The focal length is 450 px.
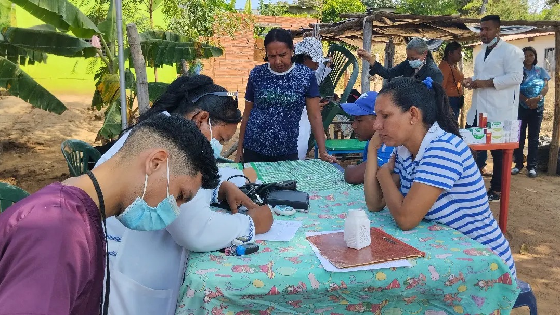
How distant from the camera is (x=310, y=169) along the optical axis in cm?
332

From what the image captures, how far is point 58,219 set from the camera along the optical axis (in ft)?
3.28

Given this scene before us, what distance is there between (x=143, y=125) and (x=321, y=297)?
2.72ft

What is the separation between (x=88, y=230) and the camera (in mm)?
1070

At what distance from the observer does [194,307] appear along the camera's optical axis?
4.86ft

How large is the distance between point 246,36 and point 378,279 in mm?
13209

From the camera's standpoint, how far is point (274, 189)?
97.0 inches

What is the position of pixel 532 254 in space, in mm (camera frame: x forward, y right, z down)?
(4114, 2315, 888)

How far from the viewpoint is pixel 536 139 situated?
6885 millimetres

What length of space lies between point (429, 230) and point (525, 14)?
29.3 m

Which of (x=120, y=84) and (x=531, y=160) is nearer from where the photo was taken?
(x=120, y=84)

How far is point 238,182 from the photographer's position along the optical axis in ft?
8.64

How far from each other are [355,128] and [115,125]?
360 cm

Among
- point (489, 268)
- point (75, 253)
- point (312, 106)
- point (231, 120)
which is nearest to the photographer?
point (75, 253)

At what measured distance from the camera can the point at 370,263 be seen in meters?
1.58

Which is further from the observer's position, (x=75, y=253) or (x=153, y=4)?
(x=153, y=4)

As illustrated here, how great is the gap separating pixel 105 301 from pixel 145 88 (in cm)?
352

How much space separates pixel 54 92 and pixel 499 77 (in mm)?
11693

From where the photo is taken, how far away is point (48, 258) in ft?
3.02

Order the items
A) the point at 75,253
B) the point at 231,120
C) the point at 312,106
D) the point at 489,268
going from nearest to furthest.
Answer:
the point at 75,253
the point at 489,268
the point at 231,120
the point at 312,106

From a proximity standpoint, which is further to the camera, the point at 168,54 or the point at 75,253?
the point at 168,54

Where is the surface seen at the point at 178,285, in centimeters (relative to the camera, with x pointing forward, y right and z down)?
(183, -42, 52)

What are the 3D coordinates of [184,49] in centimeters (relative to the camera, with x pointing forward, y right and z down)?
(630, -134, -151)
